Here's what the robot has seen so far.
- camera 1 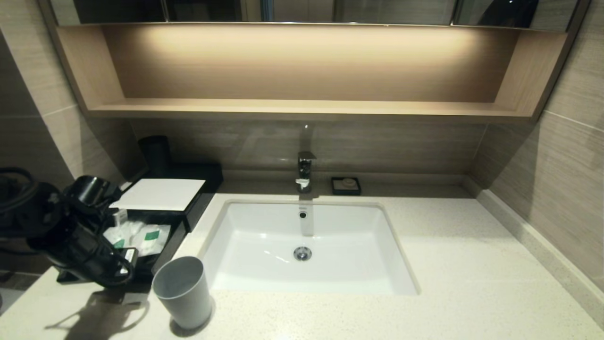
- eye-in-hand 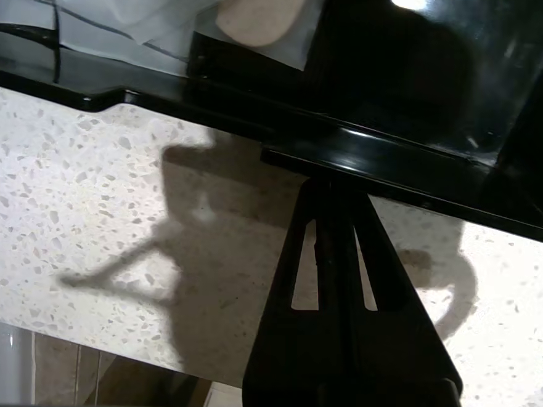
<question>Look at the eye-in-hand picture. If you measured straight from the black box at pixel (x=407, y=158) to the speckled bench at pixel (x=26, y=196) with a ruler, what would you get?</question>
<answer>roughly 15.3 cm</answer>
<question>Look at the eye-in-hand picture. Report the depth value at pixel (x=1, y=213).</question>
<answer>Approximately 17.7 cm.</answer>
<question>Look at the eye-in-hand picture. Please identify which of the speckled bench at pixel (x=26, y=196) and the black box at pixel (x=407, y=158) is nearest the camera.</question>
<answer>Going with the black box.</answer>
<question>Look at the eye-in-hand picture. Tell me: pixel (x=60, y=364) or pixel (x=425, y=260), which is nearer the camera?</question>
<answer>Closer: pixel (x=425, y=260)</answer>
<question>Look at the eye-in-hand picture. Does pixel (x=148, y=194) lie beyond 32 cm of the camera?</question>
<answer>No</answer>
